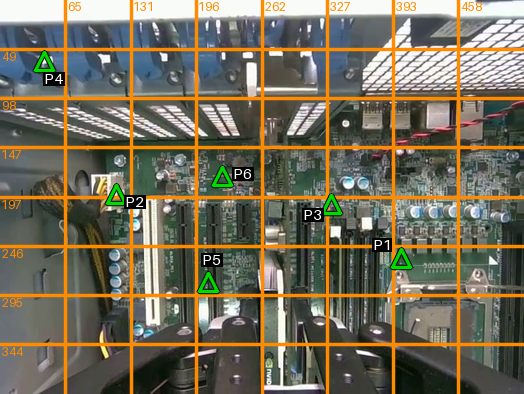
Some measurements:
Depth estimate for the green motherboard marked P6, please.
The green motherboard marked P6 sits about 22.1cm away.
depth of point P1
That's 22.3cm.
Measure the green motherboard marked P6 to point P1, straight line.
Around 13.7cm.
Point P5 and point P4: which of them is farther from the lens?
Point P5.
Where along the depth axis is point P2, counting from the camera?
I'd say 20.3cm.
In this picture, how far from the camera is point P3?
22.2cm.
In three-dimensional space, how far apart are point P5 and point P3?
Best guess: 10.1cm.
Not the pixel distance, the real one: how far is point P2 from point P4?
That's roughly 10.6cm.
